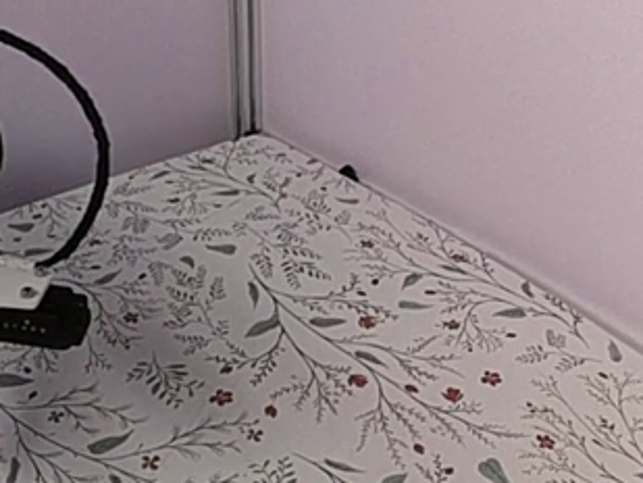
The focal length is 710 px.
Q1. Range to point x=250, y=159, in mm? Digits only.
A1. 874

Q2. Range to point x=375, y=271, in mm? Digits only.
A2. 668

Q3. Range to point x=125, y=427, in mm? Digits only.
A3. 479

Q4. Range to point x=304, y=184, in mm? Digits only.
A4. 816

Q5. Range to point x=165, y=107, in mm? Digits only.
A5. 902

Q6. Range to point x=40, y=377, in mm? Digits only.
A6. 515

